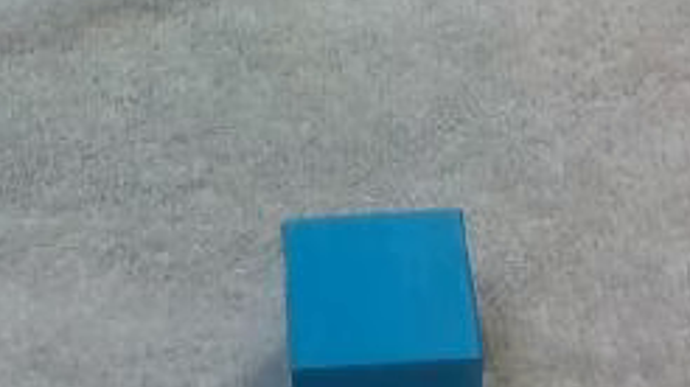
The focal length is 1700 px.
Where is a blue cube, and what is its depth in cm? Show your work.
Pixel: (382, 332)
Edge pixels: (286, 344), (482, 334)
Span in pixels = √((482 − 286)² + (344 − 334)²) = 196 px
True span ≈ 3.8 cm
Depth = focal length × true span / span in pixels = 1700 × 3.8 / 196 = 33.0 cm
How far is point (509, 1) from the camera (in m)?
0.449
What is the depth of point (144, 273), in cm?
39.7
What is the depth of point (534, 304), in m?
0.381
